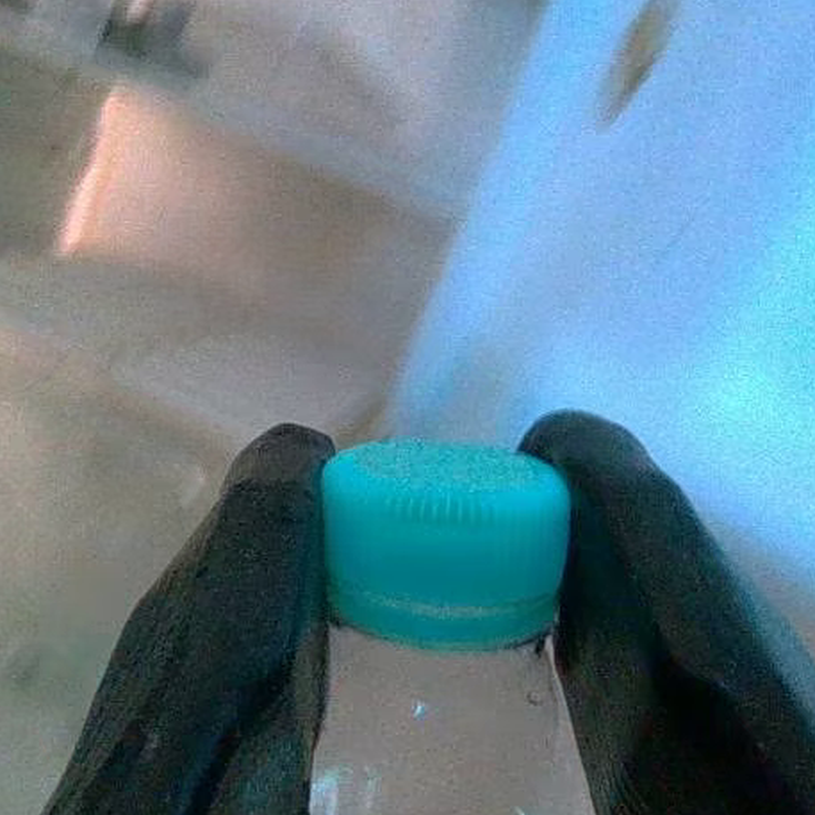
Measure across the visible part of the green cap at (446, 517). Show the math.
Physical size ~ 2.4 cm
Opposite edges: (446, 444), (446, 648)
Apparent size = 648 - 444 = 204 px
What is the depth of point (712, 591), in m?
0.06
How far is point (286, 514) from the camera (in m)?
0.07
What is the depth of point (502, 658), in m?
0.08
